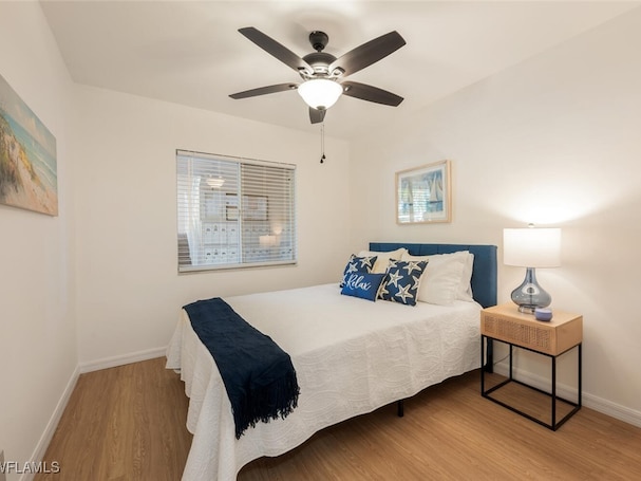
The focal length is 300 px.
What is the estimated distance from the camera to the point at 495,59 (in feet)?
7.74

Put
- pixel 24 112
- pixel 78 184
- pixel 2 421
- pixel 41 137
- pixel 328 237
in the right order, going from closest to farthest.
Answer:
1. pixel 2 421
2. pixel 24 112
3. pixel 41 137
4. pixel 78 184
5. pixel 328 237

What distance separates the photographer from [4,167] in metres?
1.27

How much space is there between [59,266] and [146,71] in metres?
1.70

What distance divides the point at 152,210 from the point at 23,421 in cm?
197

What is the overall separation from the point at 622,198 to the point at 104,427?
3.69m

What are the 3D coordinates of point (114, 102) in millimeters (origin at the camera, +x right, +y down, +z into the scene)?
(-1961, -1318, 2804)

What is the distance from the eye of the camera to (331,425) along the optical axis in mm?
1766

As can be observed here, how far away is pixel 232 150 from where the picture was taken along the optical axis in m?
3.42

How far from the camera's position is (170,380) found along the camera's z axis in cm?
256

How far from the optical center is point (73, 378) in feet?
8.04

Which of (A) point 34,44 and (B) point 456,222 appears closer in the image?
(A) point 34,44

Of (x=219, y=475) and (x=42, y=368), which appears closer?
(x=219, y=475)

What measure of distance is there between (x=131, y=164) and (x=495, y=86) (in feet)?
11.3

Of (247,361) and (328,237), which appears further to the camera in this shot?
(328,237)

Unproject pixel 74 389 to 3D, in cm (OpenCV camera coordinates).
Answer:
(-201, 122, 240)

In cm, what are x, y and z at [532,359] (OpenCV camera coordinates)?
(171, 96, 239)

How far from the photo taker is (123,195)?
2.87 m

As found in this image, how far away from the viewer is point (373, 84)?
2668 mm

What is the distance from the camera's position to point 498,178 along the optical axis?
8.50 feet

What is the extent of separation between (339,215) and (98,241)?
2.83 m

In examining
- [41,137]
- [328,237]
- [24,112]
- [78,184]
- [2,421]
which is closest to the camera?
[2,421]

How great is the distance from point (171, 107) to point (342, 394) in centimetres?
314
